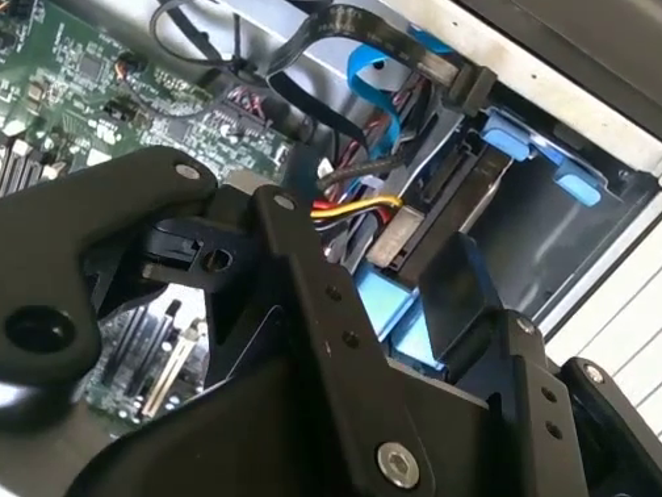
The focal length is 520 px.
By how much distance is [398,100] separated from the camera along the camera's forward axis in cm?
22.0

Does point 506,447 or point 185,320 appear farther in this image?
point 185,320

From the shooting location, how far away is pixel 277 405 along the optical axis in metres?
0.07

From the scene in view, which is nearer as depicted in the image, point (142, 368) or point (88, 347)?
point (88, 347)

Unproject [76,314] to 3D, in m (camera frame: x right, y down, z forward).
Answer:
(-0.032, 0.008, 0.067)

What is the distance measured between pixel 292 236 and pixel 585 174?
0.397 ft

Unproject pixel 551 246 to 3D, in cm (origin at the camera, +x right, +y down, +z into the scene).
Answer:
(9.3, -0.1, 21.5)

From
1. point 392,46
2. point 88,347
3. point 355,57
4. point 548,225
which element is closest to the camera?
point 88,347

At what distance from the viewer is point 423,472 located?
65 mm

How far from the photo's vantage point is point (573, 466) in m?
0.08

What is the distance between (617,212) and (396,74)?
4.10 inches

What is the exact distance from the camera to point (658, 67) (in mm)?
143

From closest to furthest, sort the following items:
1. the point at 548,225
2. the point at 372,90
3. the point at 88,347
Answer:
the point at 88,347 < the point at 372,90 < the point at 548,225

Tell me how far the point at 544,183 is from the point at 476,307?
143 mm

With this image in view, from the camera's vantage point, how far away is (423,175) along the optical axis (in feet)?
0.61

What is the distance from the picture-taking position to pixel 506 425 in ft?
0.28

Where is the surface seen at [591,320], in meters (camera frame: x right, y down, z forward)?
(0.203, 0.056, 0.393)

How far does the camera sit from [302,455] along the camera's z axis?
69mm

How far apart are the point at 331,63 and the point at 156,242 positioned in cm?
14.7

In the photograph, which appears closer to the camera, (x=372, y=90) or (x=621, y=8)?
(x=621, y=8)

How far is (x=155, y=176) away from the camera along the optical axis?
97 mm

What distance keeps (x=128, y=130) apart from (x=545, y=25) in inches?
10.21

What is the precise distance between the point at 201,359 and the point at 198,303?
1.89 inches
